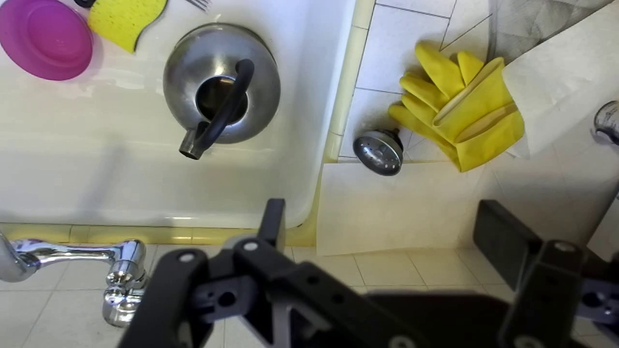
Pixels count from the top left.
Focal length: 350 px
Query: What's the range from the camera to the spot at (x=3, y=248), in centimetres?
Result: 33.3 cm
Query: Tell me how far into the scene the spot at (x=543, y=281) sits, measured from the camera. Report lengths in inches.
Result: 3.6 in
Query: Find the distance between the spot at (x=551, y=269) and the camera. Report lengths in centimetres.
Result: 9.6 cm
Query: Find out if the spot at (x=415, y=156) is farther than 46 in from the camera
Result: no
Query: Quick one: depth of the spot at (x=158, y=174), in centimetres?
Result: 63.8 cm
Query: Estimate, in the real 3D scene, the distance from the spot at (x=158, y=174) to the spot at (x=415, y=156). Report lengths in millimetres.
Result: 450 mm
